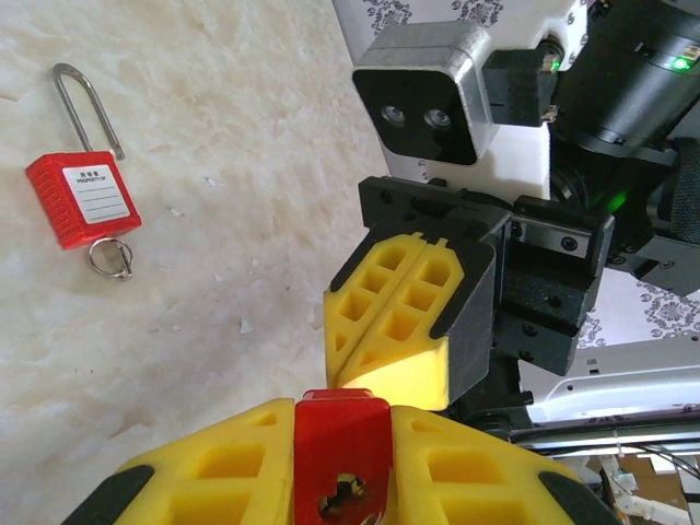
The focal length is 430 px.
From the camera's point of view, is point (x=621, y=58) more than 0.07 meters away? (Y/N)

Y

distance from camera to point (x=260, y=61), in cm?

It's roughly 45.2 centimeters from the lens.

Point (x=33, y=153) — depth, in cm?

Around 22.2 centimeters.

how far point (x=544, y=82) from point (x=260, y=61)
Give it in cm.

Estimated: 39.4 centimeters.

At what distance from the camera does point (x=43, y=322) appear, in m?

0.205 meters or so.

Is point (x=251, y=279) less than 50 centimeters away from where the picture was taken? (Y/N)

Y

